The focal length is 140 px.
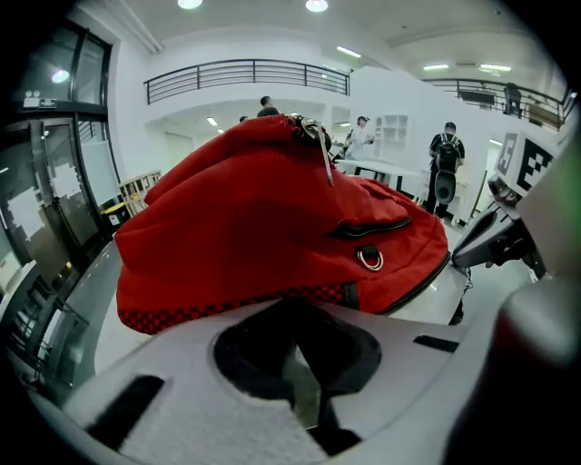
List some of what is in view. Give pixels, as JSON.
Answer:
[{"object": "railed mezzanine gallery", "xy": [245, 77]}]

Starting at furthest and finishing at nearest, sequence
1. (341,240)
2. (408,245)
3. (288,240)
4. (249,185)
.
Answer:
1. (408,245)
2. (341,240)
3. (288,240)
4. (249,185)

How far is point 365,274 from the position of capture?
107 millimetres

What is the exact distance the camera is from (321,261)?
0.092 m

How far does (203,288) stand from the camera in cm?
6.6

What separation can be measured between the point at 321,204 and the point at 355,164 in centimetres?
130.1

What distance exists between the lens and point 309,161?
7.0 centimetres

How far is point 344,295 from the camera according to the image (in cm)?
9.4

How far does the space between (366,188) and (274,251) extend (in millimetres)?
131

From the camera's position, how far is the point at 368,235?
0.452 feet

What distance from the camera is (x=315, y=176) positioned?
7.3cm

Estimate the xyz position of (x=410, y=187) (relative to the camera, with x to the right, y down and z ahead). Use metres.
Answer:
(2.755, -1.022, 2.492)

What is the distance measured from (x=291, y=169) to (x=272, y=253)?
0.159 ft

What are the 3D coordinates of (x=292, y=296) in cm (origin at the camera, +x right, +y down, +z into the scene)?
(0.1, 5.1, 10.1)

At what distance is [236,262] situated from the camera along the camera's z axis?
73 millimetres

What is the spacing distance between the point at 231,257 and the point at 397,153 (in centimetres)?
396.8

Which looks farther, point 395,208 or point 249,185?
point 395,208
